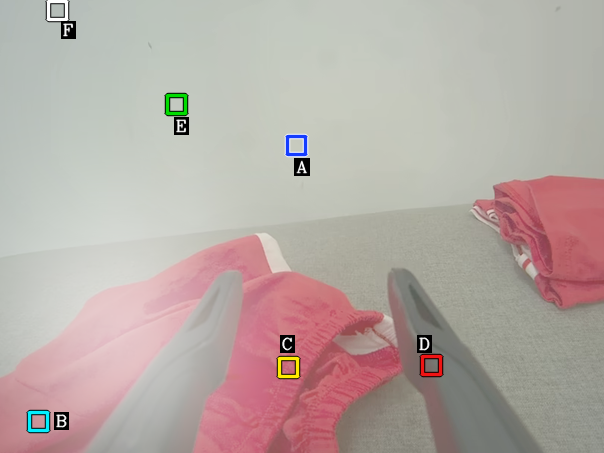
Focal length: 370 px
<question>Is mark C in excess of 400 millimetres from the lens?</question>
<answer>No</answer>
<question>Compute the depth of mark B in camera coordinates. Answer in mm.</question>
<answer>189 millimetres</answer>
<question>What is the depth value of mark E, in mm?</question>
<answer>618 millimetres</answer>
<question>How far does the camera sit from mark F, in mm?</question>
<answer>599 millimetres</answer>
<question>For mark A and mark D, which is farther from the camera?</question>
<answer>Mark A</answer>
